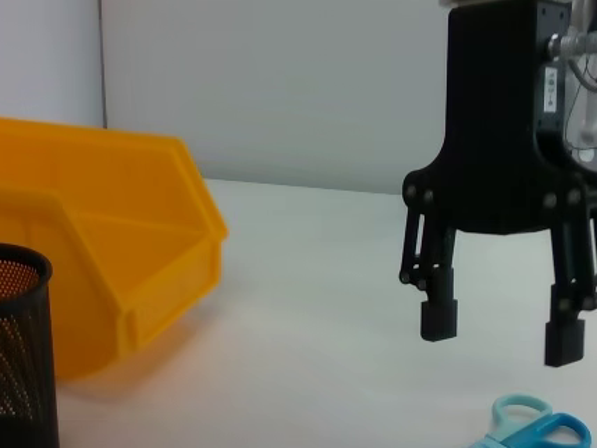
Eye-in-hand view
The vector from the surface at (480,413) to the surface at (189,317) has a length of 8.2 inches.
The distance between the lens and the surface at (273,420) is 18.3 inches.
Measured from the camera, the farther of the surface at (324,248) and the surface at (2,265) is the surface at (324,248).
